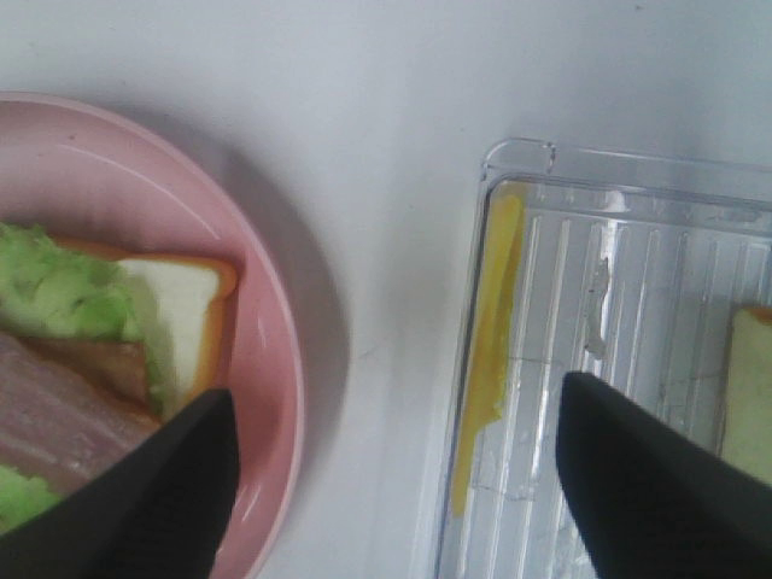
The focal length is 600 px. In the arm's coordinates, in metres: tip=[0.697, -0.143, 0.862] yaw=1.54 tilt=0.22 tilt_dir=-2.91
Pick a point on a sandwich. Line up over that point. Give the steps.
Sandwich: at (111, 331)
Where the gripper would land: (408, 319)
Offset right in the picture ~ -0.101 m
Offset up in the picture ~ 0.002 m
Picture right, in the arm's axes = (cos(yaw), sin(yaw)) = (cos(1.54), sin(1.54)) = (0.031, 1.000)
Picture up, in the arm's axes = (-sin(yaw), cos(yaw)) = (-1.000, 0.031)
Move = offset right * picture right + offset up * picture up = -0.101 * (0.031, 1.000) + 0.002 * (-1.000, 0.031) = (-0.005, -0.101) m
Target = tip + move = (0.697, -0.143) + (-0.005, -0.101) = (0.692, -0.244) m
Distance to move = sqrt((-0.005)**2 + (-0.101)**2) = 0.101 m
Already lined up (within 0.02 m)? 0.101 >= 0.02, so no
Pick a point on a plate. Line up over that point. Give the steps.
Plate: at (87, 174)
Where the gripper would land: (408, 319)
Offset right in the picture ~ -0.122 m
Offset up in the picture ~ 0.054 m
Picture right, in the arm's axes = (cos(yaw), sin(yaw)) = (cos(1.54), sin(1.54)) = (0.031, 1.000)
Picture up, in the arm's axes = (-sin(yaw), cos(yaw)) = (-1.000, 0.031)
Move = offset right * picture right + offset up * picture up = -0.122 * (0.031, 1.000) + 0.054 * (-1.000, 0.031) = (-0.058, -0.120) m
Target = tip + move = (0.697, -0.143) + (-0.058, -0.120) = (0.639, -0.263) m
Distance to move = sqrt((-0.058)**2 + (-0.120)**2) = 0.133 m
Already lined up (within 0.02 m)? 0.133 >= 0.02, so no
